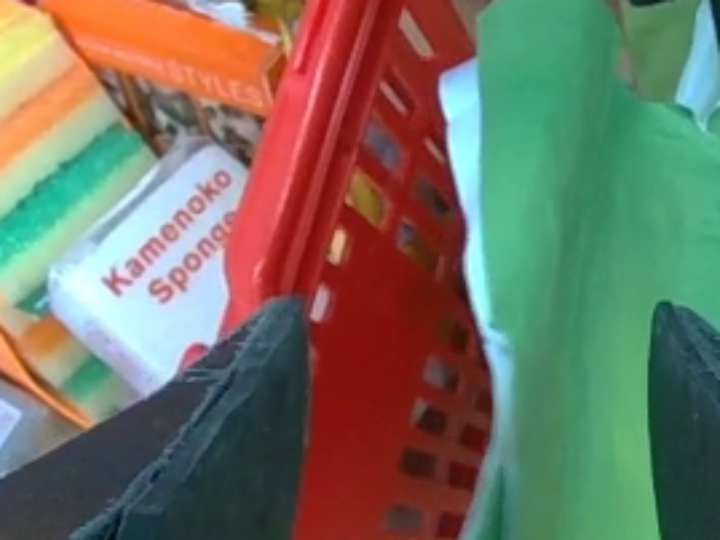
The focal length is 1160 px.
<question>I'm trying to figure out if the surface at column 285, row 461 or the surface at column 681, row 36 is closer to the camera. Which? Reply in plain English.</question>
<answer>The surface at column 285, row 461 is closest.</answer>
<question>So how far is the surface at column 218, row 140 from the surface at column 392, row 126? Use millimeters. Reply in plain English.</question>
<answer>~98mm</answer>
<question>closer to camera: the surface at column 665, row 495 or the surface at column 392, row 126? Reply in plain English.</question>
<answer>Should be the surface at column 665, row 495.</answer>
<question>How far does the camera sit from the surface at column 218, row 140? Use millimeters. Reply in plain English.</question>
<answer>It's about 392mm away.</answer>
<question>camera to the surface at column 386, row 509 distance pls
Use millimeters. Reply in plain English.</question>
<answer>Roughly 368mm from the viewpoint.</answer>
